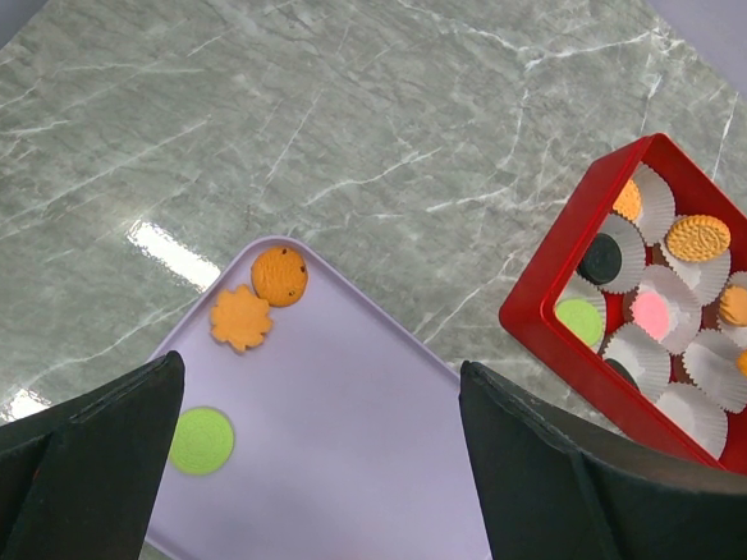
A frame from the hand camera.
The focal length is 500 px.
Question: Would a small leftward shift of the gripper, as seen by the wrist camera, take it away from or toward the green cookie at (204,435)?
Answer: toward

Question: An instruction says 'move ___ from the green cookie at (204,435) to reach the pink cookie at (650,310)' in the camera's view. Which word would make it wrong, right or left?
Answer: left

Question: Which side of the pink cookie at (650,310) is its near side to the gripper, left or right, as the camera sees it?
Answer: left

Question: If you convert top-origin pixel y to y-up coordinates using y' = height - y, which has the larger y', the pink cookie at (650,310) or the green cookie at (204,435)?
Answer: the pink cookie

